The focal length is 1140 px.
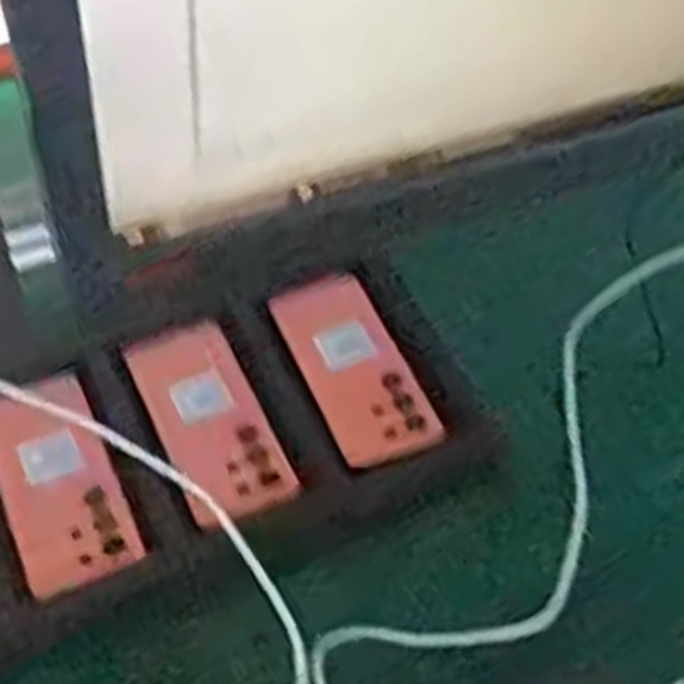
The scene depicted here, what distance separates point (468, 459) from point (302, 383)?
15.6 cm

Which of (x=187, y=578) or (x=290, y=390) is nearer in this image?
(x=187, y=578)

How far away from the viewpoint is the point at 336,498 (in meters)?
0.775

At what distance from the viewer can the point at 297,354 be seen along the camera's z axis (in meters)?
0.864

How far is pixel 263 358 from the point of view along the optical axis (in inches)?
33.91

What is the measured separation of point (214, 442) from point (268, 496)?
0.205 feet

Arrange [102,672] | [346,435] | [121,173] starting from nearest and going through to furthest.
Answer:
[121,173], [102,672], [346,435]

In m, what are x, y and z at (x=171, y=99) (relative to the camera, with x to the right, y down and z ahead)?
(-0.045, -0.065, 0.300)

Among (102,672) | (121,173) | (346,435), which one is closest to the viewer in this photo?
(121,173)

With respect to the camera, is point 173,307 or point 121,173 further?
point 173,307

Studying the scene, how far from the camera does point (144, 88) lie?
29.4 centimetres

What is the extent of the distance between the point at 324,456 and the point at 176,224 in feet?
1.636

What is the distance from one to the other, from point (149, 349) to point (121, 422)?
63 millimetres

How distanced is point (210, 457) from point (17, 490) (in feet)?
0.436

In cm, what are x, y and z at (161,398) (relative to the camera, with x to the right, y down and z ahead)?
(-13.2, 4.1, 83.4)

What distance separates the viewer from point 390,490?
2.518 feet

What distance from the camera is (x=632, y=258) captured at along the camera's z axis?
672 mm

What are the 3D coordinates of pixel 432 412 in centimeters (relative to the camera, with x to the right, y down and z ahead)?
(6.5, 5.0, 83.3)

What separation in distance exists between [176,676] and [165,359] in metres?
0.227

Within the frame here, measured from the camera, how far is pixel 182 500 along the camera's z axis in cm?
77.9

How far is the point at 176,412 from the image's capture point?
2.733 ft

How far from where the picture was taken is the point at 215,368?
0.849 metres

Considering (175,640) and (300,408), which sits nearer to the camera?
(175,640)
